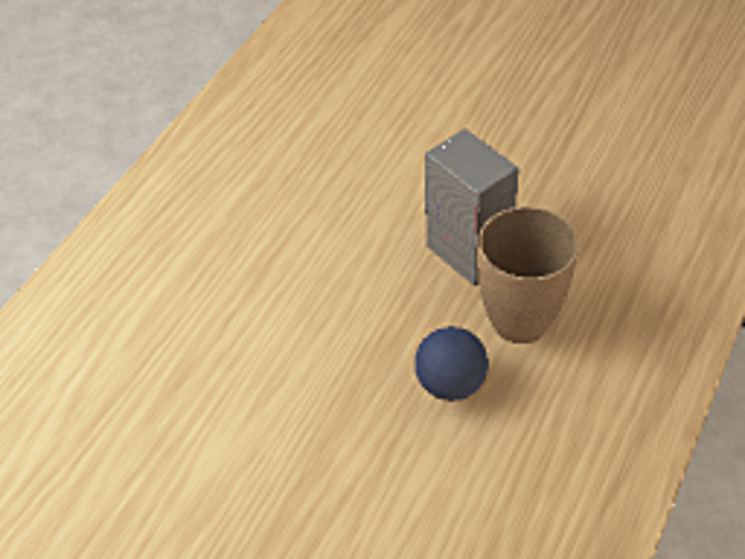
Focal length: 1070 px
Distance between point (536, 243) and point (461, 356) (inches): 5.7
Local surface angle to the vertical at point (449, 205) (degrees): 0
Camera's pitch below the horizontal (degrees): 49
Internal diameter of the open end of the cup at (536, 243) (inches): 3.2
